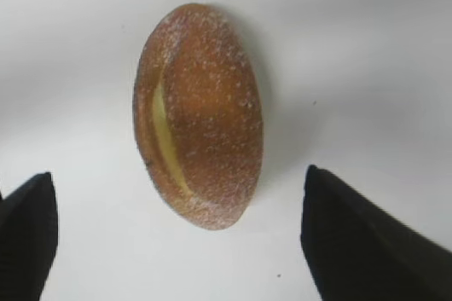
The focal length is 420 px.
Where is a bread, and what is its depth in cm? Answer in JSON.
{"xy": [196, 101], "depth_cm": 19.1}
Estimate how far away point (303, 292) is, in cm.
25.5
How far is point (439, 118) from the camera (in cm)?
24.2
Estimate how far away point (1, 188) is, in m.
0.268
